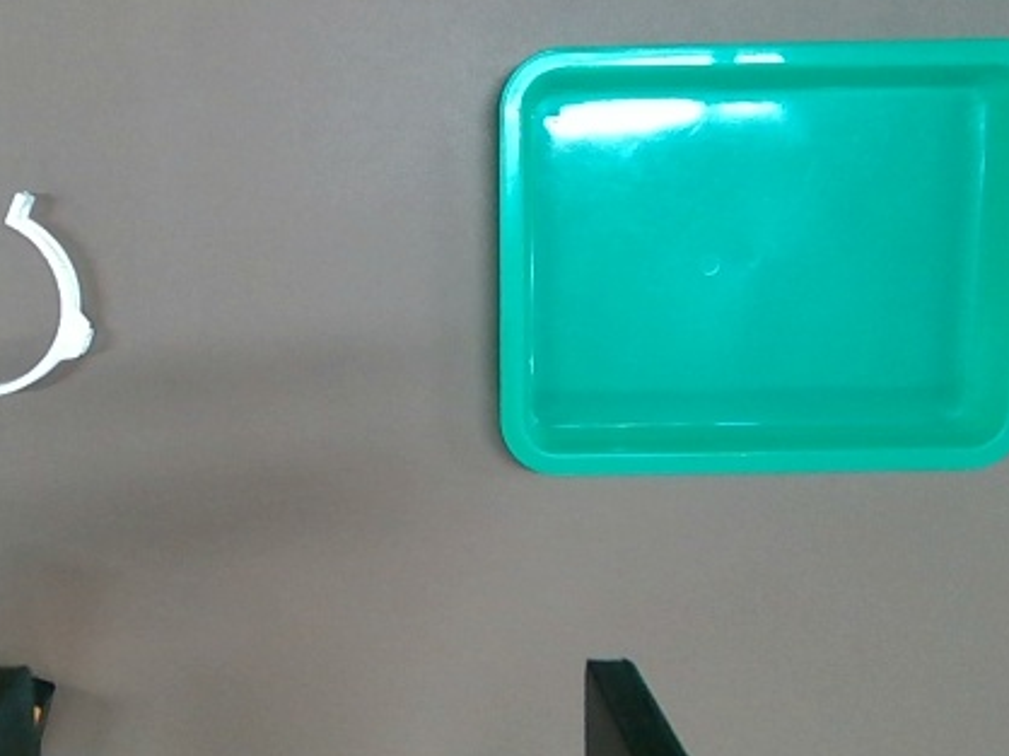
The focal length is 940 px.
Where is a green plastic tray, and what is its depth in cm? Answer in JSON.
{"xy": [771, 249], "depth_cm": 59.4}
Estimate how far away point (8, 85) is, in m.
0.594
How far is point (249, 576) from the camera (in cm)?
63.9
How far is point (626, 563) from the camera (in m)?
0.628
